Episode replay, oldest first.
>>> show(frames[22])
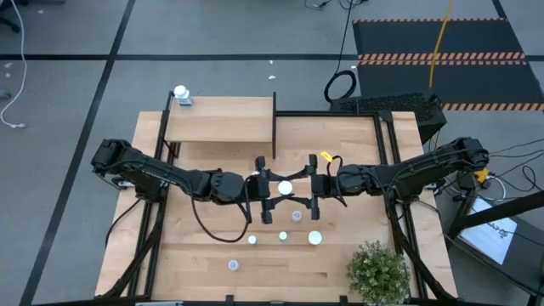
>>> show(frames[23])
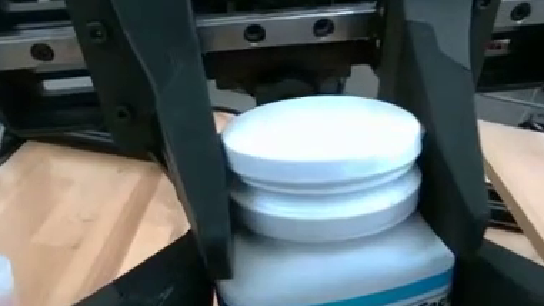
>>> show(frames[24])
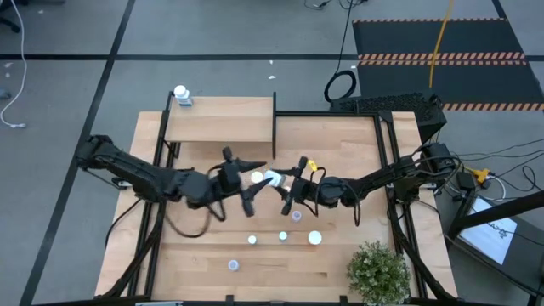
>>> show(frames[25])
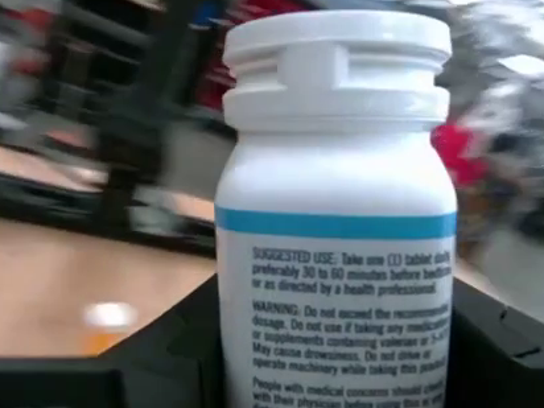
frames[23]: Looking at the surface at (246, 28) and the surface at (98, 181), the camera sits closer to the surface at (246, 28).
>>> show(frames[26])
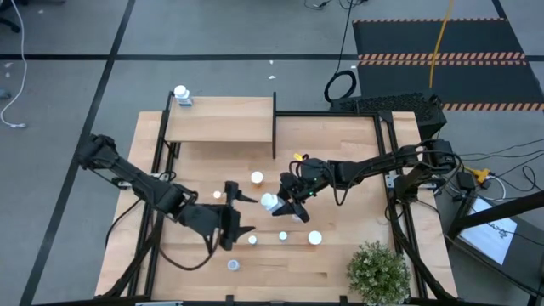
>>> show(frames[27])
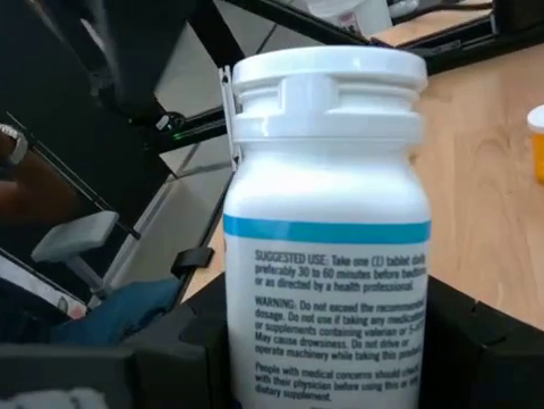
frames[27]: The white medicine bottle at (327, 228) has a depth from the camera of 58 mm.
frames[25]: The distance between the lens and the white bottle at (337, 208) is 58 mm.
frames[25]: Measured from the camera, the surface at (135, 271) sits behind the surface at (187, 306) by 406 mm.
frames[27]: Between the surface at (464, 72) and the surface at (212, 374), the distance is 472 mm.
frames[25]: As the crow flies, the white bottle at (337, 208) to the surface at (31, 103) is 3420 mm.
